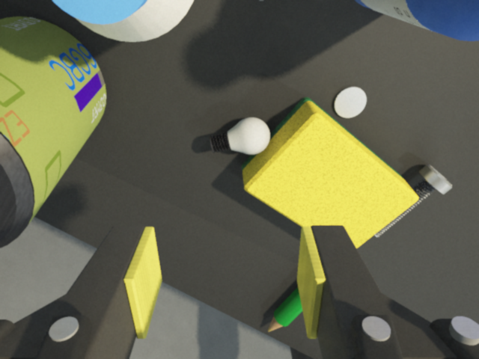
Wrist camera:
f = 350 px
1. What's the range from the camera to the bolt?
9.9 inches.
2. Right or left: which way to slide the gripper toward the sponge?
Right.
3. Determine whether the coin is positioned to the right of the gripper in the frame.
Yep.
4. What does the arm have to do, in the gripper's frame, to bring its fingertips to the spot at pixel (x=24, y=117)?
Left 3.0 inches, up 0.9 inches, forward 1.9 inches.
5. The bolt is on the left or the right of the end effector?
Right.
